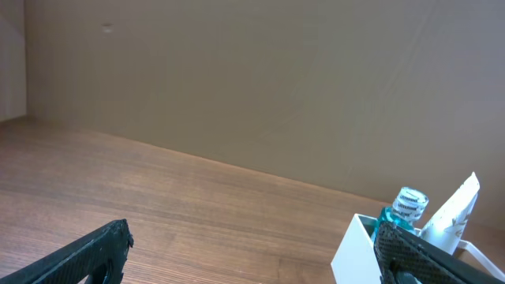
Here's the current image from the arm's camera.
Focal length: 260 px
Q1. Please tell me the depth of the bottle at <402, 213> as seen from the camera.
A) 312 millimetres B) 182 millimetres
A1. A

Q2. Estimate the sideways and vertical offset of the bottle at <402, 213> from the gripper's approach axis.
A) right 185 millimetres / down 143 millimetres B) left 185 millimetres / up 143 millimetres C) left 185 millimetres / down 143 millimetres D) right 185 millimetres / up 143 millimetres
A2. A

